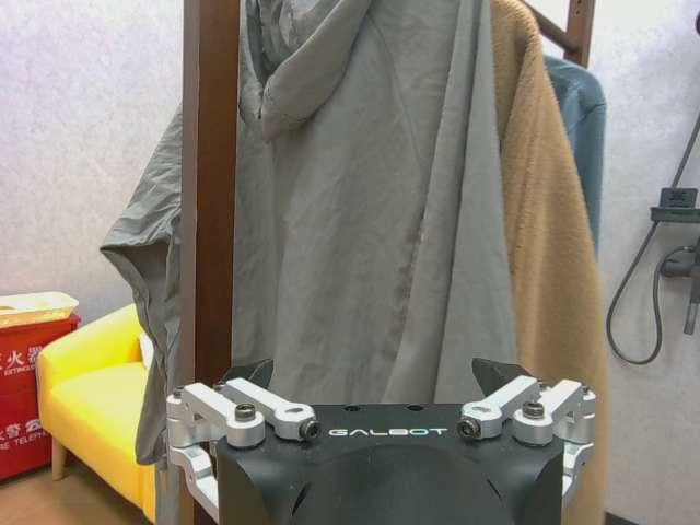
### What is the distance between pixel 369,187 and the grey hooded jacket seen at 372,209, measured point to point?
roughly 16 mm

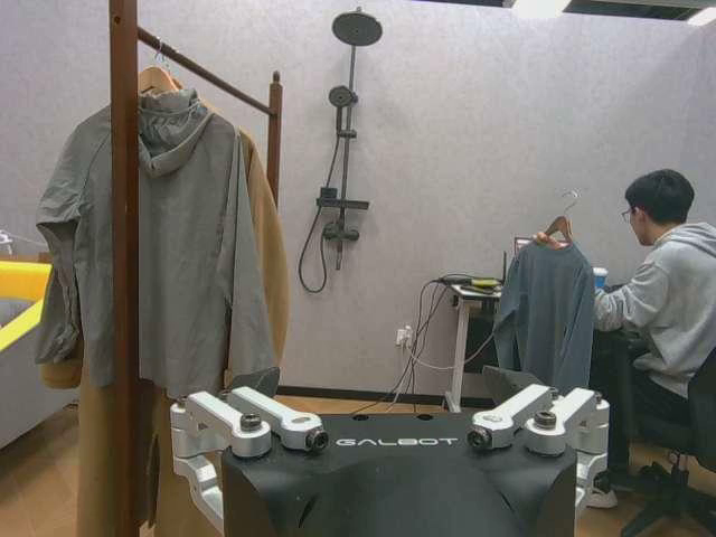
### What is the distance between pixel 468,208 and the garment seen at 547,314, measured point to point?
roughly 1083 mm

